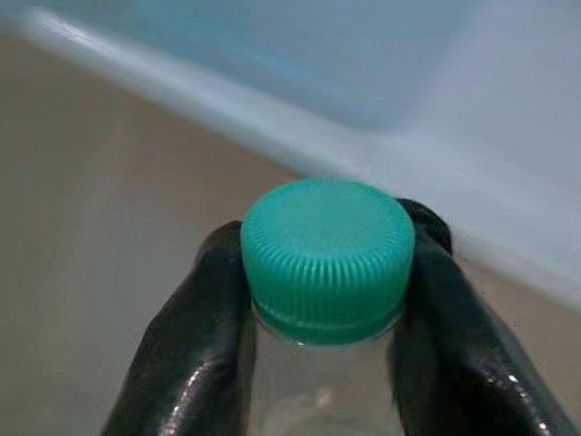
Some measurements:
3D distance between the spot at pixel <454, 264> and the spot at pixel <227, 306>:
3.9 centimetres.
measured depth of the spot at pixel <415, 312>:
6.7 centimetres.
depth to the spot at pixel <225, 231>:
7.9 centimetres.
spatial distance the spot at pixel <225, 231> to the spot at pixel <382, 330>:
3.4 centimetres.
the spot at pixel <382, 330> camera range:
7.1 centimetres.
